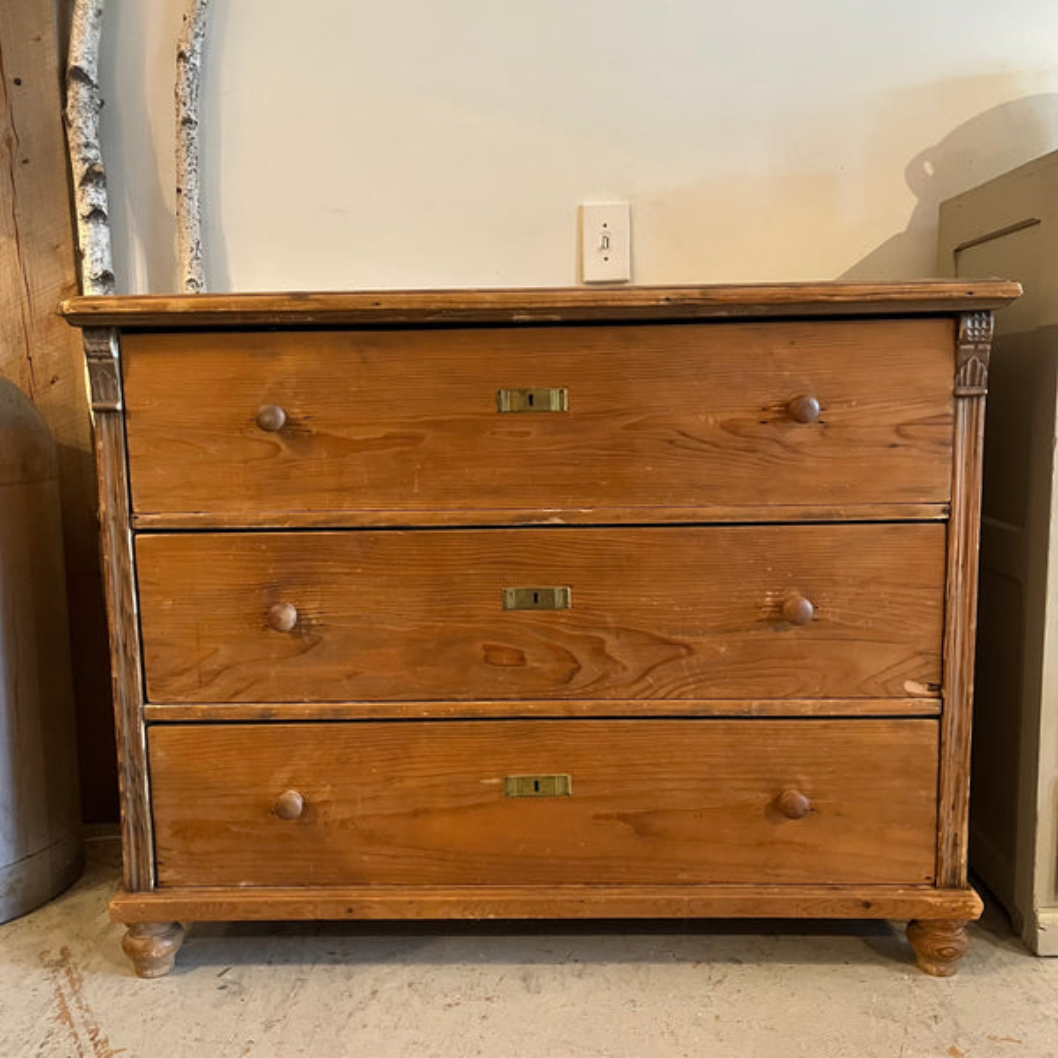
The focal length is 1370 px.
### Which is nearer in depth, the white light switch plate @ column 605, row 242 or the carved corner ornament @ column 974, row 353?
the carved corner ornament

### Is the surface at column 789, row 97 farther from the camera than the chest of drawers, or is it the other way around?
the surface at column 789, row 97

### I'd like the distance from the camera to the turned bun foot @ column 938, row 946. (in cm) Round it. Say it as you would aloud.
one hundred sixty-six centimetres

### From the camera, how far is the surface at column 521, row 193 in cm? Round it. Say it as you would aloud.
one hundred ninety-eight centimetres

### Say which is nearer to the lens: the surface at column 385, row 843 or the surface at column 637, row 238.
the surface at column 385, row 843

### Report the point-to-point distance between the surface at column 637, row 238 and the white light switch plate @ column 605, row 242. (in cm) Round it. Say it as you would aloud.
five centimetres

